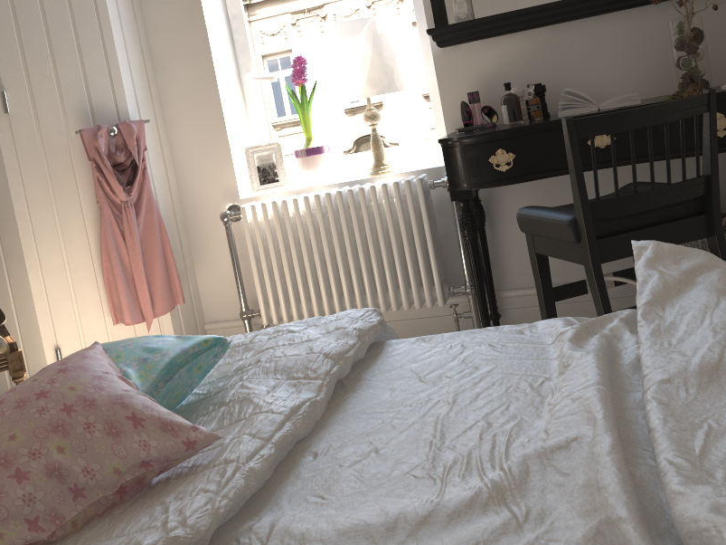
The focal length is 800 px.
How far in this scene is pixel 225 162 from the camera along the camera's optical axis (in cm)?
347

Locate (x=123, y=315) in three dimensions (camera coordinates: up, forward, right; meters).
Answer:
(-0.17, 3.21, -0.96)

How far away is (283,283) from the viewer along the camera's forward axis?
3401 millimetres

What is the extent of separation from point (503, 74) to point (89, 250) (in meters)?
1.80

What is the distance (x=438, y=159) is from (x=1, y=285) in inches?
74.2

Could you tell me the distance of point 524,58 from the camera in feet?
10.0

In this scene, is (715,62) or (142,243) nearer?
(715,62)

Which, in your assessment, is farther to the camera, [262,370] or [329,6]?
[329,6]

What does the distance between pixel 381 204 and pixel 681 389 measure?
2.19 meters

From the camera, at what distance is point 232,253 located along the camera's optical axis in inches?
136

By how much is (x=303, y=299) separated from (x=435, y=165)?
0.79 metres

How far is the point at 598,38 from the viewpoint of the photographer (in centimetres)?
297

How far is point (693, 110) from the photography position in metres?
2.15

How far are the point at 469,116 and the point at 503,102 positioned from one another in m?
0.17

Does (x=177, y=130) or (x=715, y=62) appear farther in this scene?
(x=177, y=130)

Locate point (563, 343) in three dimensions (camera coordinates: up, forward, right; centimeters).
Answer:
(-12, 146, 35)

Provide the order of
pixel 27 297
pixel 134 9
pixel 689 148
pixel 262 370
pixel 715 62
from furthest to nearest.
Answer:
pixel 134 9, pixel 27 297, pixel 715 62, pixel 689 148, pixel 262 370

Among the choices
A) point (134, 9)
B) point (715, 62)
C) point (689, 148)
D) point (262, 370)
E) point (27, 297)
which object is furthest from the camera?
point (134, 9)

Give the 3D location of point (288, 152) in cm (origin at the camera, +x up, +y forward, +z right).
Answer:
(55, 365, -34)

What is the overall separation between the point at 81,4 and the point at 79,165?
2.15 ft

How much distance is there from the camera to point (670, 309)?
4.50ft

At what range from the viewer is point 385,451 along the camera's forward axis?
1.21m

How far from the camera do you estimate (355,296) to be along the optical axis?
3.29 metres
